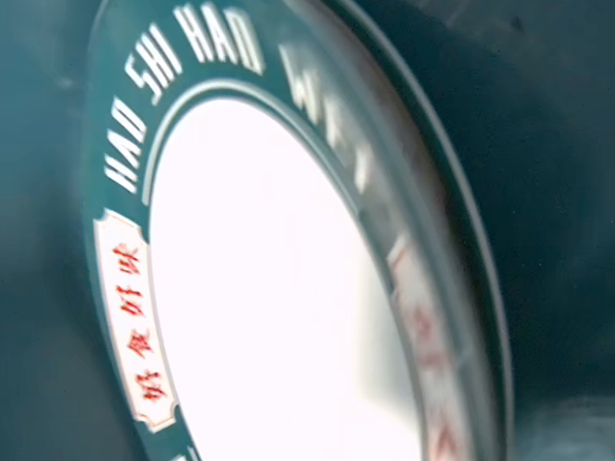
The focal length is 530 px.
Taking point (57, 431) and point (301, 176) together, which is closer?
point (301, 176)

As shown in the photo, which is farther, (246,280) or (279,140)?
(246,280)

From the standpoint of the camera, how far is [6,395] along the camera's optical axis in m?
0.205

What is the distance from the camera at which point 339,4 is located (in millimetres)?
106

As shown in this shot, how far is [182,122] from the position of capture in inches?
5.77

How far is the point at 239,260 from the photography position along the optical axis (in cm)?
14.9

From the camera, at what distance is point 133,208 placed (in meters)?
0.179

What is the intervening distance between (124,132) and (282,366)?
0.079 metres

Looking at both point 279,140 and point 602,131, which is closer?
point 602,131

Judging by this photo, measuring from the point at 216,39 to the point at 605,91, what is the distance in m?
0.079

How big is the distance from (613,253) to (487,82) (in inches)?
1.61

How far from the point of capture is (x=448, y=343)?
0.080 metres

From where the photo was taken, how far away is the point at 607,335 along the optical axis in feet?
0.318

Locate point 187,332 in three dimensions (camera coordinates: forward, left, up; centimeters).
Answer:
(18.0, 3.9, -3.3)

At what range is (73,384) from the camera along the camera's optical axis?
8.54 inches

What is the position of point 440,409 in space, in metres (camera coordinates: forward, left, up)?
(0.084, -0.023, -0.028)

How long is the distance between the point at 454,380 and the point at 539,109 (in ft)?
0.176
